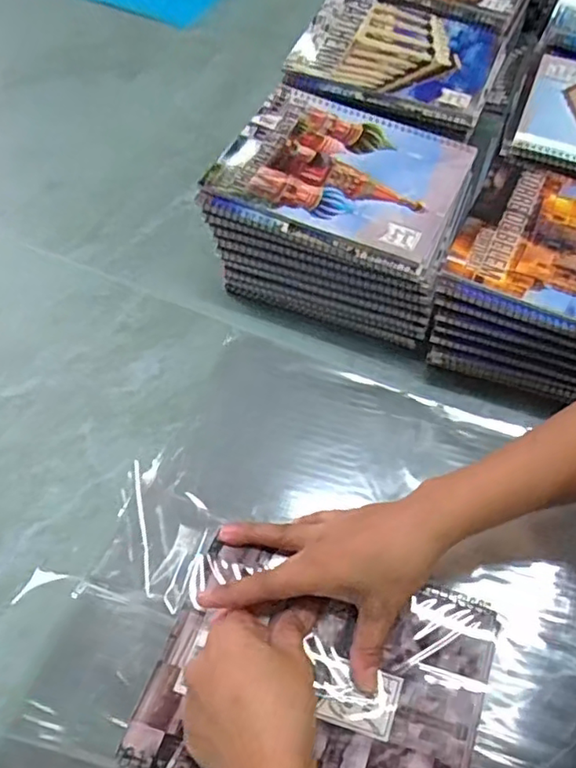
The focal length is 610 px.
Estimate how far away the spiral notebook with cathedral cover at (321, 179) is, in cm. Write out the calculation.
Edges: (228, 146), (452, 228)
Actual size ≈ 20.1 cm
Size in pixels = √((452 - 228)² + (228 - 146)²) = 239 px
Depth = focal length × actual size / size in pixels = 610 × 20.1 / 239 = 51.3 cm
